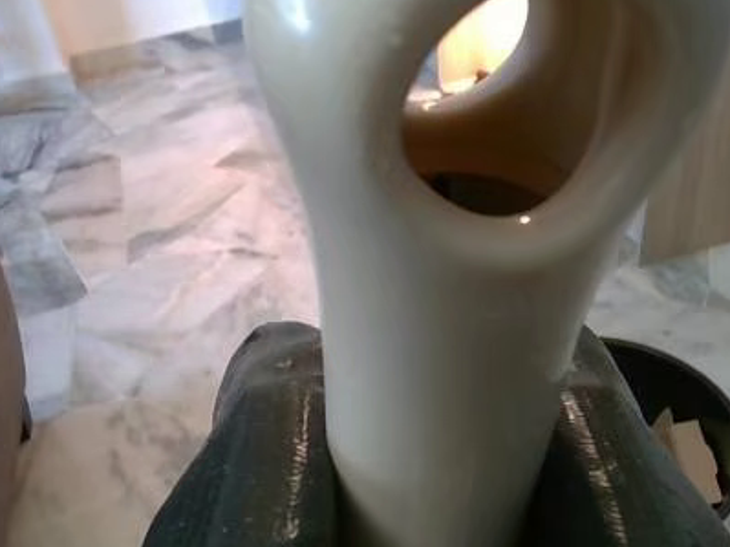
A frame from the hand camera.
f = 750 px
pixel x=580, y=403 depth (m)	0.069
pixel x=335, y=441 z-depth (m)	0.068
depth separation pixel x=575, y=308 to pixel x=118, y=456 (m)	1.088
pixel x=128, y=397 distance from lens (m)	1.253
